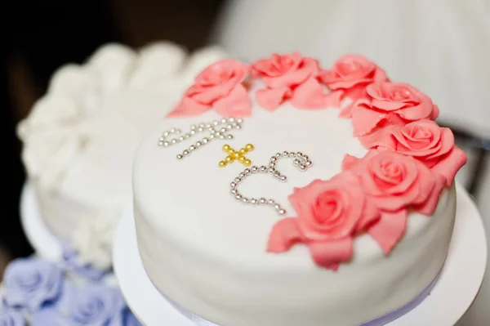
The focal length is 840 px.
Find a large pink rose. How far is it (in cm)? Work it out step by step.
Location: (326, 220)
Opposite edges: (272, 252), (364, 194)
Size in pixels = √((364 − 272)² + (252 − 194)²) = 109 px
True size ≈ 7.0 cm
Distance = focal length × true size / size in pixels = 840 × 7.0 / 109 = 53.9 cm
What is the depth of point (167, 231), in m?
0.56
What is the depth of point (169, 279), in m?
0.58
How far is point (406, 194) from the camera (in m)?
0.55
